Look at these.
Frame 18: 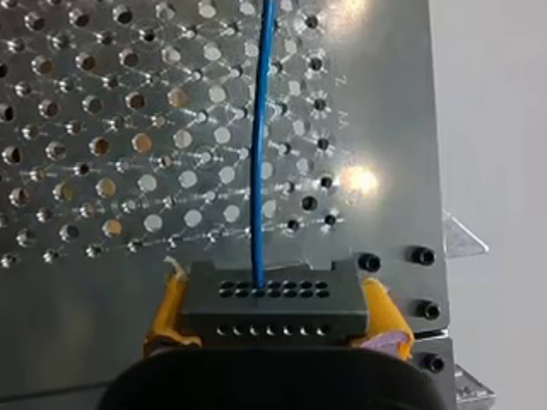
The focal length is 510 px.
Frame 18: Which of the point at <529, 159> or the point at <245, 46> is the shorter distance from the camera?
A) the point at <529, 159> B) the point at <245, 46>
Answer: B) the point at <245, 46>
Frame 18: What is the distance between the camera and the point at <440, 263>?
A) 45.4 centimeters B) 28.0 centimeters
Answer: B) 28.0 centimeters
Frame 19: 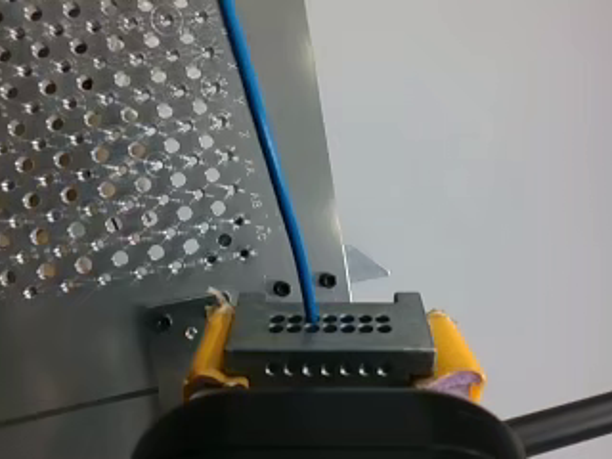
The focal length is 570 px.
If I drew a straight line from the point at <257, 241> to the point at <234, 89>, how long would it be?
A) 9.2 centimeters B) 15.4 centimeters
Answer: A) 9.2 centimeters
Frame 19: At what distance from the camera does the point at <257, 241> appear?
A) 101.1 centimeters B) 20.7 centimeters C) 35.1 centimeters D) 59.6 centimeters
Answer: C) 35.1 centimeters
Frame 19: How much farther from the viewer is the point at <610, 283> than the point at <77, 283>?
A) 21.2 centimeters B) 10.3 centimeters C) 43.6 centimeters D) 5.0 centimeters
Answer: B) 10.3 centimeters
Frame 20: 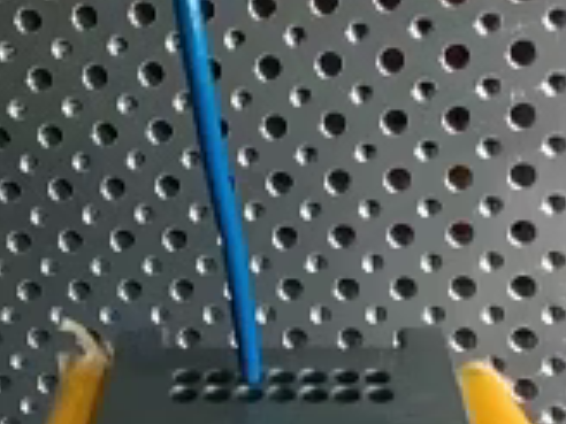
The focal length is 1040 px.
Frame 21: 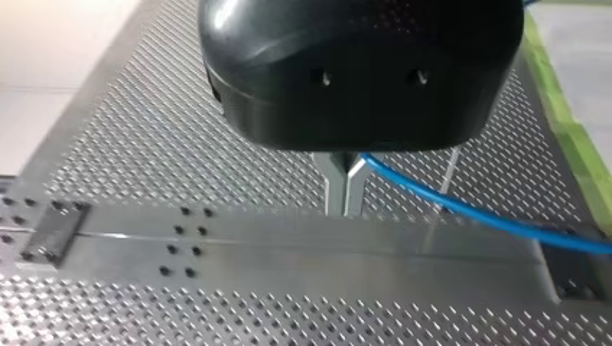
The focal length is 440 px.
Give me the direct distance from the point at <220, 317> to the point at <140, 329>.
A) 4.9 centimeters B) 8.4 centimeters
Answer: B) 8.4 centimeters
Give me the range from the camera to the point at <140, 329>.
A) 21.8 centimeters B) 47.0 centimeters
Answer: B) 47.0 centimeters
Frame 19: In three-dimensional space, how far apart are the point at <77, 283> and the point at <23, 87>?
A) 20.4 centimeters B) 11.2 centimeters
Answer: B) 11.2 centimeters
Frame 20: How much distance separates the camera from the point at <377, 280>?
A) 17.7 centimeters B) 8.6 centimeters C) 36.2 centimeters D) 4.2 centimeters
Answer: C) 36.2 centimeters
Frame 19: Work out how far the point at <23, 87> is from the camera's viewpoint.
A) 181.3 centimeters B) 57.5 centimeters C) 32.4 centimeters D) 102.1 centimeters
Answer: C) 32.4 centimeters
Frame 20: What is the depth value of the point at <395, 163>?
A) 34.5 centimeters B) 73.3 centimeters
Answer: A) 34.5 centimeters
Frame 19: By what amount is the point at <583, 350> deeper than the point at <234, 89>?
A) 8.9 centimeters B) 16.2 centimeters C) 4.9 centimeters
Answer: A) 8.9 centimeters
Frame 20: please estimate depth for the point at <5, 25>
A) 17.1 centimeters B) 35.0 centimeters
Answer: B) 35.0 centimeters
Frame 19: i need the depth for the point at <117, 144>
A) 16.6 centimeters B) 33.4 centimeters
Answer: B) 33.4 centimeters
